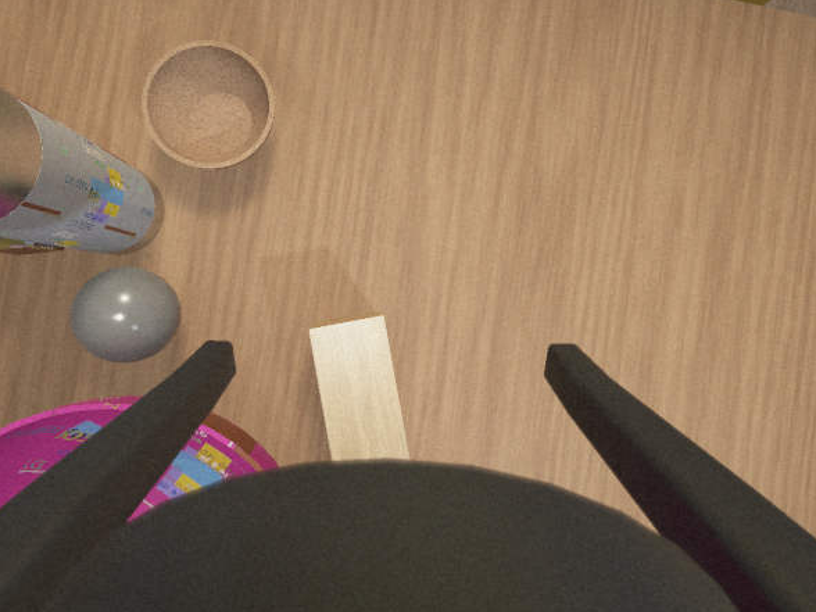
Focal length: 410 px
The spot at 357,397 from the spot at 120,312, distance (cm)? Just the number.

14.0

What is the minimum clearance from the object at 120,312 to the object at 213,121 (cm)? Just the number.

7.0

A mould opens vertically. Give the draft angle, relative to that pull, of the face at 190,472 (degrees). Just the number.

90

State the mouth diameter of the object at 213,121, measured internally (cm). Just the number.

7.5

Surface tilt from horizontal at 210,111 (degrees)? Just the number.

0

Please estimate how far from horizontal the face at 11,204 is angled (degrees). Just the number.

90

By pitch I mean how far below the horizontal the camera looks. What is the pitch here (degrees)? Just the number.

81

